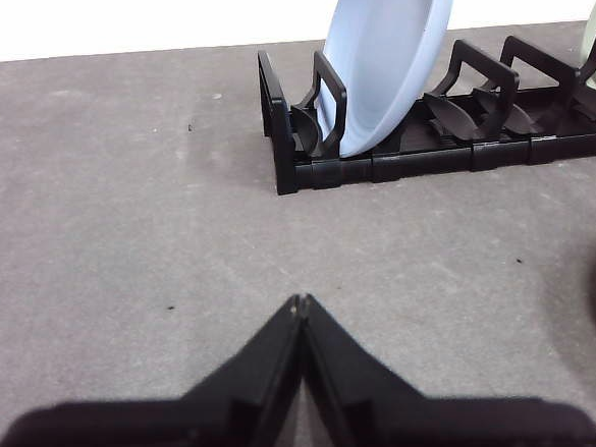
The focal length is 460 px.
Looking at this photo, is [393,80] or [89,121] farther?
[89,121]

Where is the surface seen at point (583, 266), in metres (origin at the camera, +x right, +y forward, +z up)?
(0.179, 0.291, -0.027)

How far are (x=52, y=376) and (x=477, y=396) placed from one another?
210 mm

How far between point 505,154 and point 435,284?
164 mm

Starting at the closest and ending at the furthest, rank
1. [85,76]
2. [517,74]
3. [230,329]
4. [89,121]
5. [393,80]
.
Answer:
1. [230,329]
2. [393,80]
3. [517,74]
4. [89,121]
5. [85,76]

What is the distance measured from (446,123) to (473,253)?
15.4cm

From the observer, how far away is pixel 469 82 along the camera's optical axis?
0.54 meters

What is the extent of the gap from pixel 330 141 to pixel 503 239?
0.14 metres

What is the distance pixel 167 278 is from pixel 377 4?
265 millimetres

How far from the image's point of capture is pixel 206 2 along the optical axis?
647mm

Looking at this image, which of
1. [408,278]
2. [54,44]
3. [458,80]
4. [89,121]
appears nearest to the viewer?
[408,278]

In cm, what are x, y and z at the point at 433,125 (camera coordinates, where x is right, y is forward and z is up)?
(12.7, 43.4, 9.2)

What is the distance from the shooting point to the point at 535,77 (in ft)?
1.77

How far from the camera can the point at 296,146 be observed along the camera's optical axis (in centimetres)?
39.0

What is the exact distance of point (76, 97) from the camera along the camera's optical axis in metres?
0.53

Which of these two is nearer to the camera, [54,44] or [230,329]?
[230,329]

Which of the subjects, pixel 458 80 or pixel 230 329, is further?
pixel 458 80

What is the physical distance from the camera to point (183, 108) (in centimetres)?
50.0

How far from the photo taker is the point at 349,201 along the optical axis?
355mm

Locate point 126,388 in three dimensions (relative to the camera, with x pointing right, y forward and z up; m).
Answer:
(-0.084, 0.231, -0.081)

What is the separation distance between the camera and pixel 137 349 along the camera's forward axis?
0.25m

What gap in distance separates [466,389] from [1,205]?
1.150ft

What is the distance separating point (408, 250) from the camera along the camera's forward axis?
306 millimetres
